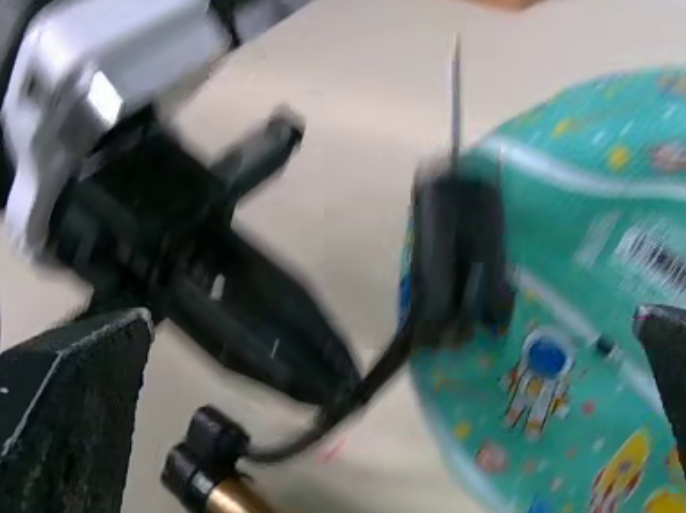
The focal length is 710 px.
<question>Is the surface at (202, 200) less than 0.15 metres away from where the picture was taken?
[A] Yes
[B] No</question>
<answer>B</answer>
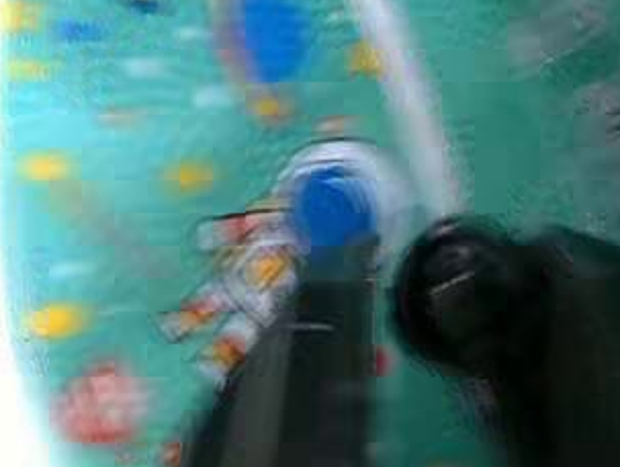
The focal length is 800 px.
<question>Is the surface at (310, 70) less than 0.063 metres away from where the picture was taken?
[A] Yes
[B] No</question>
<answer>B</answer>
